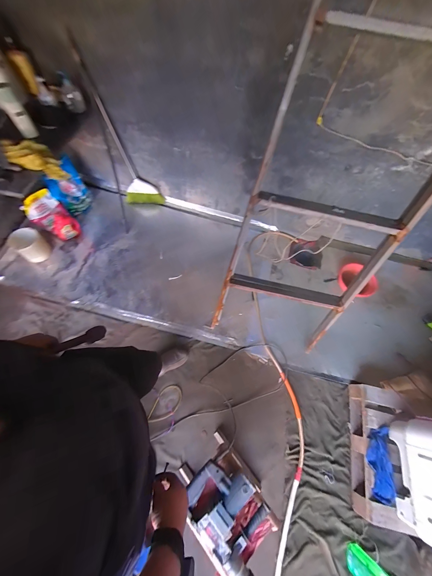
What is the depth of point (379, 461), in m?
0.97
